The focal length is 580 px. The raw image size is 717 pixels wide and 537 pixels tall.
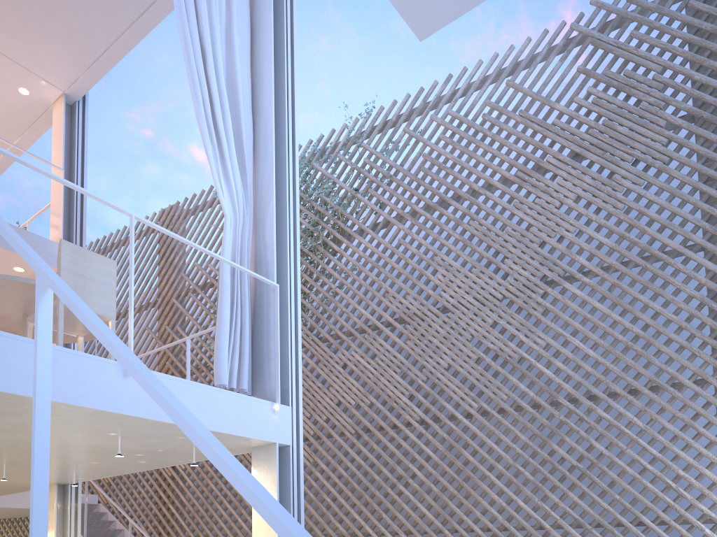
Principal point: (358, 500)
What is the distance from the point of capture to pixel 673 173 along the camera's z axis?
3.28 metres

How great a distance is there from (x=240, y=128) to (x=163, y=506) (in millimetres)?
3519

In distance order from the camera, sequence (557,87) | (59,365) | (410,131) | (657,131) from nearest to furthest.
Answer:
(59,365), (657,131), (557,87), (410,131)

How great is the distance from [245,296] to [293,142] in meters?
0.80

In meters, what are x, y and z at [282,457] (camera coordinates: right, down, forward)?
(-0.32, -0.18, 2.43)

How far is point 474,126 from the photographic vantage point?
3930 millimetres

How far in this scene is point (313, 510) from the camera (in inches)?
174

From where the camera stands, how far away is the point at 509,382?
16.2 ft

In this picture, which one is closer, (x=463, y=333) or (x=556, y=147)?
(x=463, y=333)

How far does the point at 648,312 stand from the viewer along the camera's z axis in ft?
14.1

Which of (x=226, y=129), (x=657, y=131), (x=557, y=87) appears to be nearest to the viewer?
(x=226, y=129)

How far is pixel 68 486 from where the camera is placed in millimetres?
3524

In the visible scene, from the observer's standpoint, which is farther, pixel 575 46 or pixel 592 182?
pixel 575 46

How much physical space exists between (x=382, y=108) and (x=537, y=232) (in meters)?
1.77

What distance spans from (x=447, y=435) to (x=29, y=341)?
2.75m

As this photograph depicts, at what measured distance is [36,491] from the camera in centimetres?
64

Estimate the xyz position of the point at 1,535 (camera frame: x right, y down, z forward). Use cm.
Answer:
(-412, 42, 664)

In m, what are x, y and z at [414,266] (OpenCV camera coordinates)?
(0.40, -1.66, 4.10)

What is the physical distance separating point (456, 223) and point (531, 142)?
65 centimetres

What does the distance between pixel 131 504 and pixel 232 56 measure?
160 inches

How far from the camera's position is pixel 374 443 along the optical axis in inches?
164

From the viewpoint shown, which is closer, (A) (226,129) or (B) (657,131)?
(A) (226,129)

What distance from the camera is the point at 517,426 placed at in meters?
4.87
